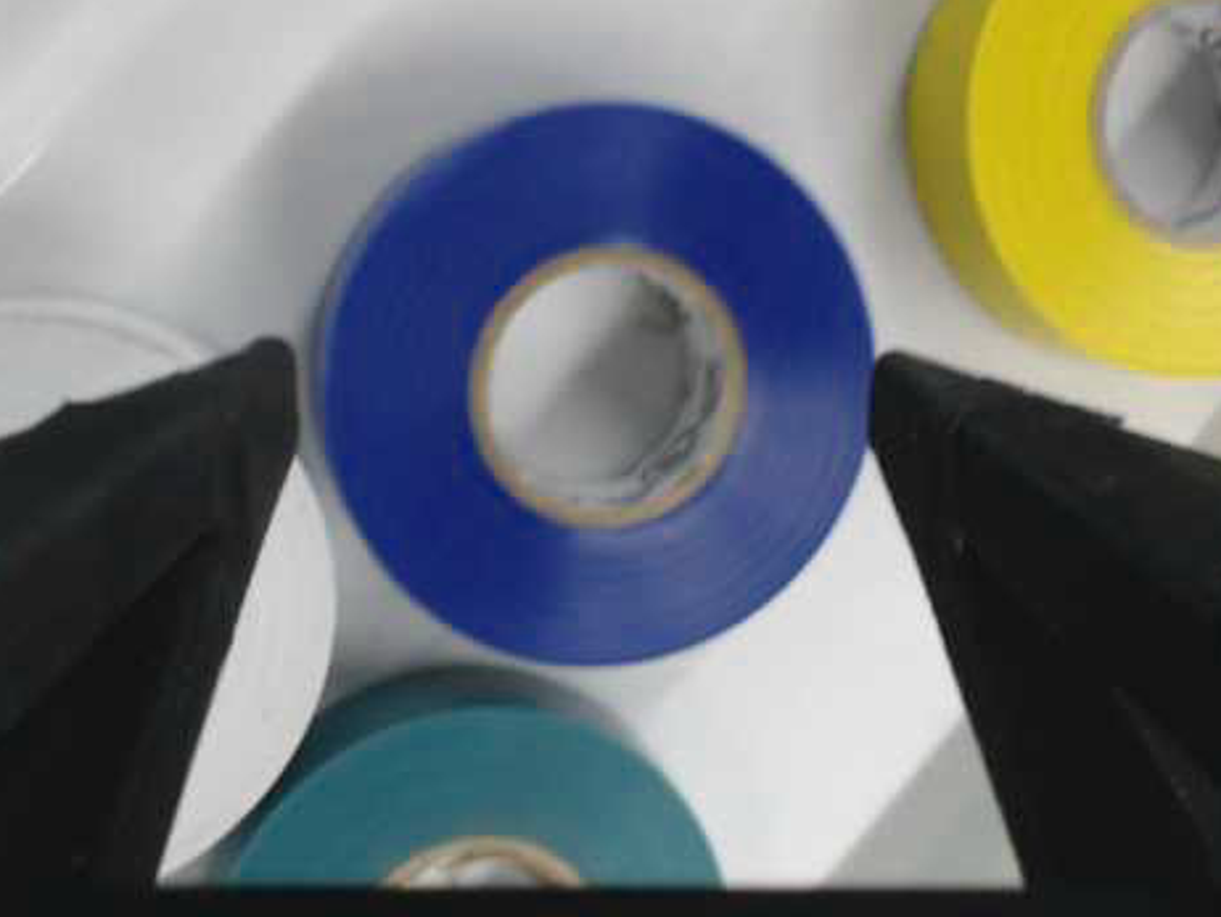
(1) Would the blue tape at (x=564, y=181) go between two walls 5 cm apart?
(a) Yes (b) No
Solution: b
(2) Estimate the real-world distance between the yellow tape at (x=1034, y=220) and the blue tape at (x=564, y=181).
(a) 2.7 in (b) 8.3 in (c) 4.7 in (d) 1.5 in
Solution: a
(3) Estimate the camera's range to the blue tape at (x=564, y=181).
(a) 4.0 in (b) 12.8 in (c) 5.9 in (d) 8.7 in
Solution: d
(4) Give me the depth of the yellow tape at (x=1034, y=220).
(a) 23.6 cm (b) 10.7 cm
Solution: a
